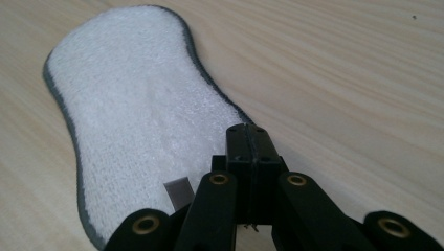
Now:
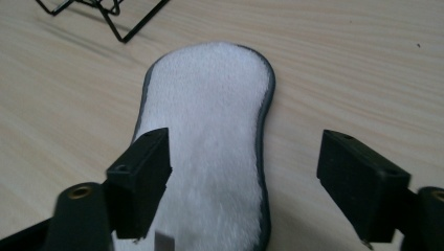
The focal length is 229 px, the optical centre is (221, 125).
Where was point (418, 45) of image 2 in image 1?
[414, 17]
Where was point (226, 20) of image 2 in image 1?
out of view
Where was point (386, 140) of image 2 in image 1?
[358, 111]
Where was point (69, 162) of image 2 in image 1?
[26, 101]
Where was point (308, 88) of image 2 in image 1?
[286, 50]
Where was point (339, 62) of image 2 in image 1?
[325, 27]
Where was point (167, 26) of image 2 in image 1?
out of view
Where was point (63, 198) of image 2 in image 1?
on the gripper
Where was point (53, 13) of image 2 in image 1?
out of view
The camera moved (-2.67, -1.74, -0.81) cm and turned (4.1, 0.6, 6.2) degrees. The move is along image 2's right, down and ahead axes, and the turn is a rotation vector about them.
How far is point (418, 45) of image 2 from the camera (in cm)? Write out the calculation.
Same point in image 1: (414, 17)
Lens distortion: small
With the camera's turn undone = (414, 17) rotated by (-4.1, -0.6, -6.2) degrees = (392, 18)
Parallax in y = 18 - 45 = -27 px
Pixels from centre = 18 - 125 = -107 px
Depth = (focal length × move down - pixels from centre × move ahead) / parallax = (229 × (-1.74) - (-107) × (-0.81)) / (-27) = (-398.46 - 86.67) / (-27) = -485.13 / (-27) = 18.0 cm
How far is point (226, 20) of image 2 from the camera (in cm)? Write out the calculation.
Same point in image 1: out of view, so can't triangulate
Depth by eye ≈ 21.6 cm
